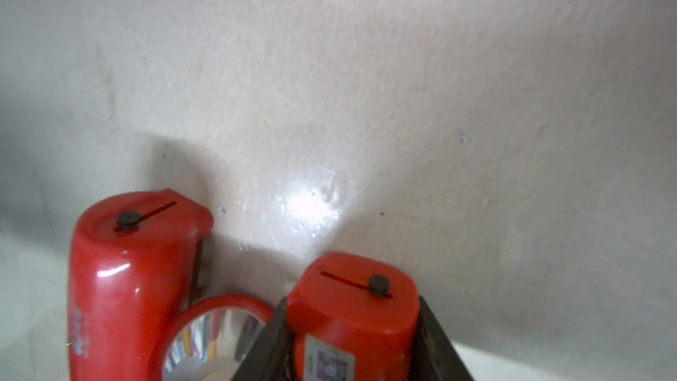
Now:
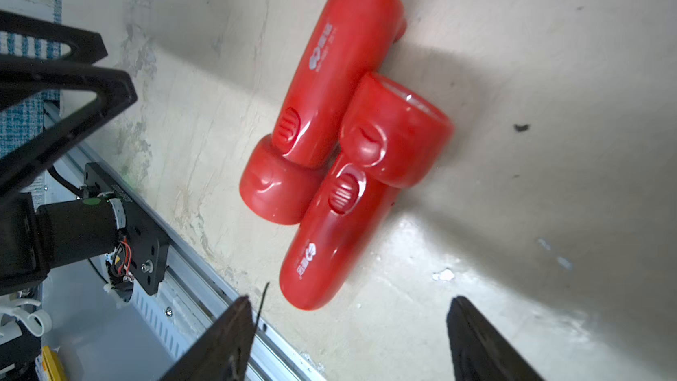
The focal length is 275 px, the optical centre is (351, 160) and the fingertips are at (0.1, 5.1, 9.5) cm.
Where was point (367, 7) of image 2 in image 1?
[123, 283]
